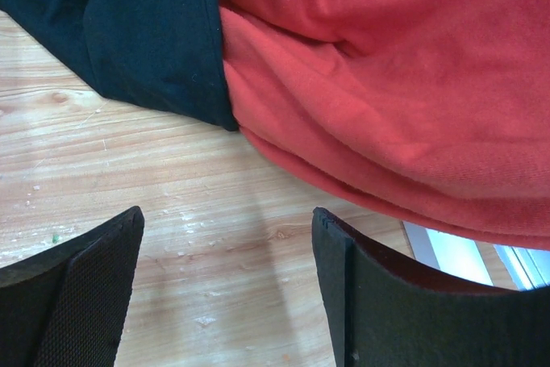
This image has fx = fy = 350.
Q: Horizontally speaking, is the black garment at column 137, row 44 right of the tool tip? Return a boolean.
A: False
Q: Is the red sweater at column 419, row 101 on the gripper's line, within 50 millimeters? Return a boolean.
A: False
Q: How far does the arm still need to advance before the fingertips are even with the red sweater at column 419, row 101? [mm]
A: About 60 millimeters.
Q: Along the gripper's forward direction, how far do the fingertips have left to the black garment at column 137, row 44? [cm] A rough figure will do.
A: About 9 centimeters.
